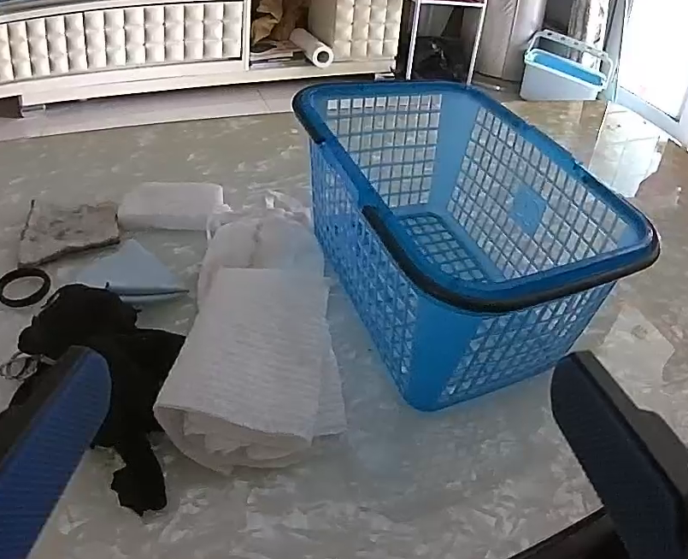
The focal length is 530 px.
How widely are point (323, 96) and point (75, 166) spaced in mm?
322

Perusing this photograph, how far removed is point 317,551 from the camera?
26.6 centimetres

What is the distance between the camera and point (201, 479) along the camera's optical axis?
29.2 centimetres

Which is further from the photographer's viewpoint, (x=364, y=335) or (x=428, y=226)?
(x=428, y=226)

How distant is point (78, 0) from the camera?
4.302 ft

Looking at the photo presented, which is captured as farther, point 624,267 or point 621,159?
point 621,159

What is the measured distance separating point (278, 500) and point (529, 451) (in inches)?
6.47

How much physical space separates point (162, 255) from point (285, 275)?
5.50 inches

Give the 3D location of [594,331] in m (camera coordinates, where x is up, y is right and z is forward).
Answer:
(-0.050, 0.212, 0.410)

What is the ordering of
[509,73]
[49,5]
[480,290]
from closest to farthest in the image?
[480,290] < [49,5] < [509,73]

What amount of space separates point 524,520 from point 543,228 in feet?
0.729

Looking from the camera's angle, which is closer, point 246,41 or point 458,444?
point 458,444

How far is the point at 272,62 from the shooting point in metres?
1.767

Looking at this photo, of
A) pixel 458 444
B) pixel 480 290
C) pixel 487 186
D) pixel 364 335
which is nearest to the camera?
pixel 480 290

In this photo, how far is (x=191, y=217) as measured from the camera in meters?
0.465

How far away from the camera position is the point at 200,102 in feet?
5.464

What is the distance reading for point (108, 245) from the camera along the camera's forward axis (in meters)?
0.439

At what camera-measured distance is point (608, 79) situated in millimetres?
1883

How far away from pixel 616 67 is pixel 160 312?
2.274m

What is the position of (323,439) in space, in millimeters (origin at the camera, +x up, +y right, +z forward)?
(-103, -12, 324)

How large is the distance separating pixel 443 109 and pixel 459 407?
267 mm

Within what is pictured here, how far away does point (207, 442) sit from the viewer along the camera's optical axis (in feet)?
0.925

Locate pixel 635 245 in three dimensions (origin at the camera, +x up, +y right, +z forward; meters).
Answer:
(0.015, 0.178, 0.285)
